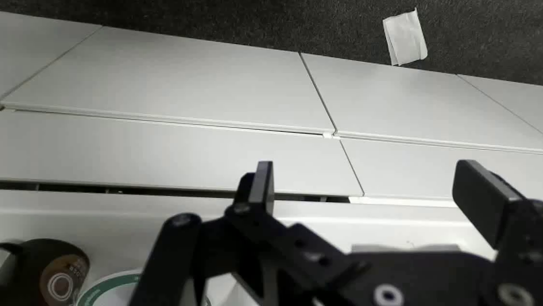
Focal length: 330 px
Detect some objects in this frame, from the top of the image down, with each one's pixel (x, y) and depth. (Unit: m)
- white paper napkin: [405, 39]; 1.212 m
- white cabinet: [114, 72]; 0.724 m

